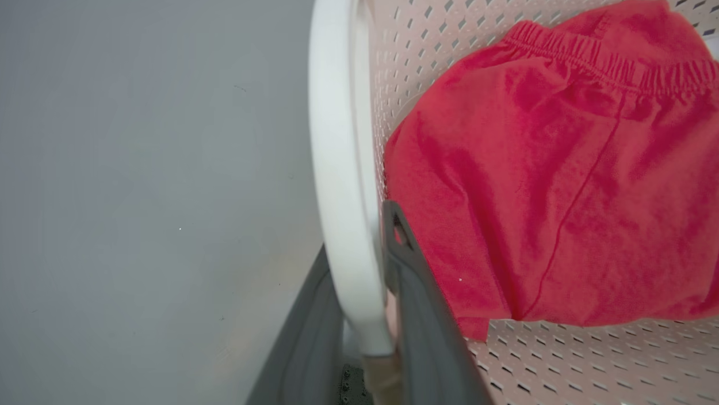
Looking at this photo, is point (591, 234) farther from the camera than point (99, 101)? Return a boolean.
false
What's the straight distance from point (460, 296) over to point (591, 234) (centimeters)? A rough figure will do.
8
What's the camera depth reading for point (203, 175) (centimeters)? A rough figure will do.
34
